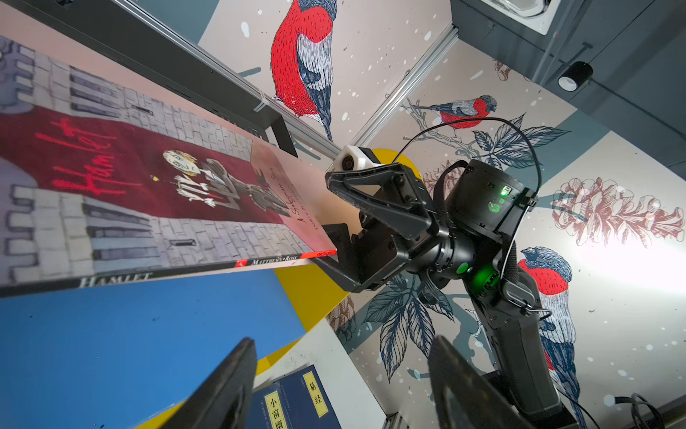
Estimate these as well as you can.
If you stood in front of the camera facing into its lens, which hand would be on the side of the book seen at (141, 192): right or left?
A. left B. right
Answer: B
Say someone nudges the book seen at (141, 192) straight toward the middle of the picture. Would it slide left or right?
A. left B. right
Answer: B
